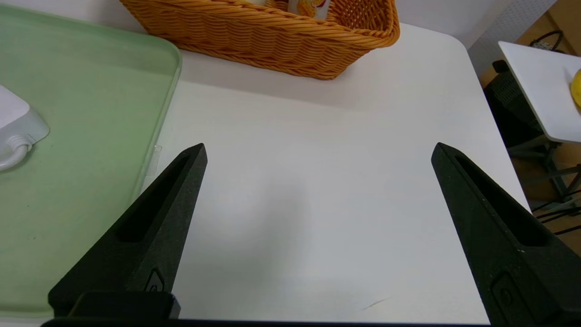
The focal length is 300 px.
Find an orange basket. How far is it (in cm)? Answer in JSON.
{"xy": [243, 32], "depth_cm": 28.9}
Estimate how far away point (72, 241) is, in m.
0.21
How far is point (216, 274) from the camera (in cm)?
22.3
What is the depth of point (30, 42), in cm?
28.8
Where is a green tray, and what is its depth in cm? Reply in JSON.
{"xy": [91, 73], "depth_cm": 28.7}
